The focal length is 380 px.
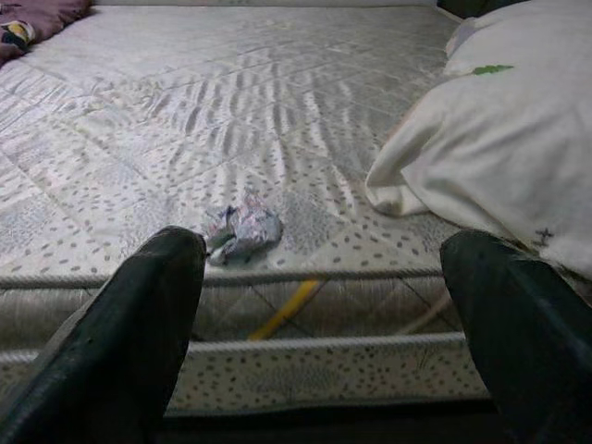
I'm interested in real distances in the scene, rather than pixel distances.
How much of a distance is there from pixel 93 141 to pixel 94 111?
11.8cm

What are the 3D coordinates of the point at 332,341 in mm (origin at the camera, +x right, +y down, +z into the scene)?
(35, 117, 367)

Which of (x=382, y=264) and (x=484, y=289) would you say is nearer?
(x=484, y=289)

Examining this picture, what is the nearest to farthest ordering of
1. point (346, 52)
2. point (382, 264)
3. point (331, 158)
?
1. point (382, 264)
2. point (331, 158)
3. point (346, 52)

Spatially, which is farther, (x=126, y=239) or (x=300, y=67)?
(x=300, y=67)

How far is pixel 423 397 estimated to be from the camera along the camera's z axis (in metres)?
0.445

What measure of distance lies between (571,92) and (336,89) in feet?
1.421

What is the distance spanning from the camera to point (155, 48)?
934 mm

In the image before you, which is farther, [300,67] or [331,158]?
[300,67]

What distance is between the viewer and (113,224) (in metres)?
0.403

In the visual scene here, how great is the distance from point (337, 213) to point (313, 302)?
0.372 ft

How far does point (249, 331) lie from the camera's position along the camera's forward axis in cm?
35.9

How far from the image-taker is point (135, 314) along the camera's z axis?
63mm

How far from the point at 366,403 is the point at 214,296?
0.789 ft

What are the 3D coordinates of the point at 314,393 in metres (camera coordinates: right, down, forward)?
(0.021, 0.194, 0.425)

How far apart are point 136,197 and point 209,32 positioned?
31.71 inches

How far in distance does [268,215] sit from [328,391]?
0.695 ft

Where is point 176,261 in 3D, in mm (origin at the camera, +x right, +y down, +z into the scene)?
(-25, 9, 80)

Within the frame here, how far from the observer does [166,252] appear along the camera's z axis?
7.8cm

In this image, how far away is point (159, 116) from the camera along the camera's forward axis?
62.2 cm

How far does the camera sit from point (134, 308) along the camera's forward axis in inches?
2.48

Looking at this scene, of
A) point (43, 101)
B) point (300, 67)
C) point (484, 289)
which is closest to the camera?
point (484, 289)

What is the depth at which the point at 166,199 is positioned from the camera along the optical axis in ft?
1.445
